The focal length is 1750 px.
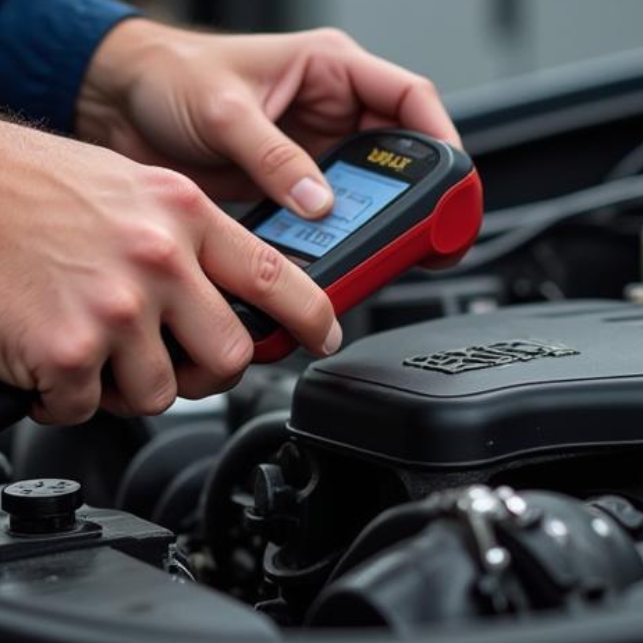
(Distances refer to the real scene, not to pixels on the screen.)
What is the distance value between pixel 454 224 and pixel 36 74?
1.09ft

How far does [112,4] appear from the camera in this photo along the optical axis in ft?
3.39

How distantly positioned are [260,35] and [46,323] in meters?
0.37

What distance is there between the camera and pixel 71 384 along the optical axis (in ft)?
2.16

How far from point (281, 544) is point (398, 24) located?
2.90m

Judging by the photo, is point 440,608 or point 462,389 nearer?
point 440,608

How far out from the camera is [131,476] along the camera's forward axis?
89cm

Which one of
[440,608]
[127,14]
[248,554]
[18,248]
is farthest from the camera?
[127,14]

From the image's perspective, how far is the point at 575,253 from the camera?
110 cm

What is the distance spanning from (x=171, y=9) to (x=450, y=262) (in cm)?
402

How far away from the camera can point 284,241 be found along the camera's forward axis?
32.2 inches

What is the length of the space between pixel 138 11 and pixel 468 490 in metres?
0.59

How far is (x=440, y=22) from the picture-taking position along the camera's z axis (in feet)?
11.8

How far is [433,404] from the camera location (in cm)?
66

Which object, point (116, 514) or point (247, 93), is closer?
point (116, 514)

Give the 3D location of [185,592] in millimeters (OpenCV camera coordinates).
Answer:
(-44, 87, 572)

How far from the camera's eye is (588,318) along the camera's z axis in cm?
80

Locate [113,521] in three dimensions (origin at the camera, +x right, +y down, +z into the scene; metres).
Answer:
(-0.08, 0.08, 0.68)

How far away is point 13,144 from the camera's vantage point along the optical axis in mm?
682

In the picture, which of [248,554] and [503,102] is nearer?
[248,554]

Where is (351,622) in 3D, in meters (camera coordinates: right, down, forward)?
(0.01, 0.09, 0.55)

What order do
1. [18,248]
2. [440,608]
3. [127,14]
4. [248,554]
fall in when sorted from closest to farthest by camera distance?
[440,608] < [18,248] < [248,554] < [127,14]

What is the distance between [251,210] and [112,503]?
0.19m
